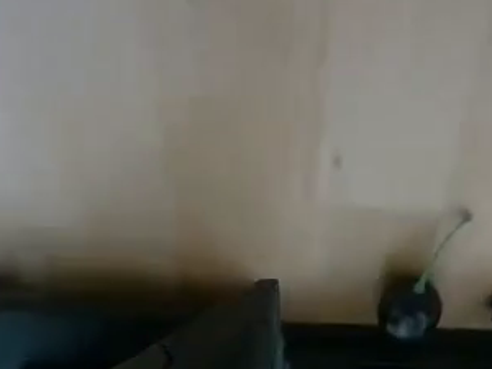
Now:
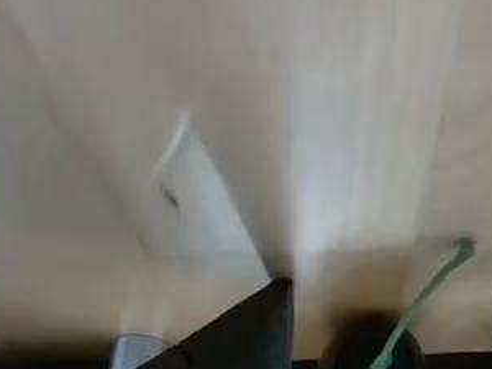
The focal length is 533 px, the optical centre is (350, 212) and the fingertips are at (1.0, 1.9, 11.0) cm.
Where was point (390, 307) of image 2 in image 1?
[421, 258]
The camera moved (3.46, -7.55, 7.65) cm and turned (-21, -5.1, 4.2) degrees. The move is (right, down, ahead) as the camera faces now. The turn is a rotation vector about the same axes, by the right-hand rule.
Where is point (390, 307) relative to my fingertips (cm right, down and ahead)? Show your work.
Match in image 1: (421, 258)
Lens distortion: small
Corrected for the turn = (421, 258) rotated by (21, 5.1, -4.2) degrees = (470, 50)
Disparity in y = 50 - 307 = -257 px
Pixels from centre = 50 - 212 = -162 px
Depth = (focal length * move down - pixels from centre * move ahead) / disparity = (533 * (-7.55) - (-162) * 7.65) / (-257) = (-4024.15 - (-1239.3)) / (-257) = -2784.85 / (-257) = 10.8 cm
Right of the camera = (x - centre x) * depth / focal length = (390 - 350) * 10.8 / 533 = 0.8 cm
Down from the camera = (y - centre y) * depth / focal length = (307 - 212) * 10.8 / 533 = 1.9 cm
Offset = (right, down, depth) - fingertips = (0.8, 1.9, 10.8) - (1.0, 1.9, 11.0) = (-0.2, 0.0, -0.2) cm
Between the fingers? yes
